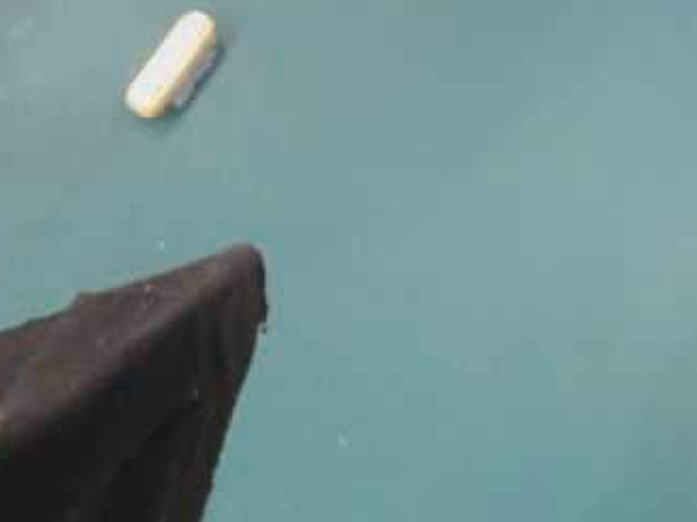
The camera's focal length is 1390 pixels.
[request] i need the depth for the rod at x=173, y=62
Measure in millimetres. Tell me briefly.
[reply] It's about 291 millimetres away.
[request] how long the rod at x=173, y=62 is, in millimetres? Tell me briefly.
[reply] Around 27 millimetres, longest side.
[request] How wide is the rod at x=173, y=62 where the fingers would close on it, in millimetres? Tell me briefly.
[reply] The rod at x=173, y=62: about 13 millimetres.
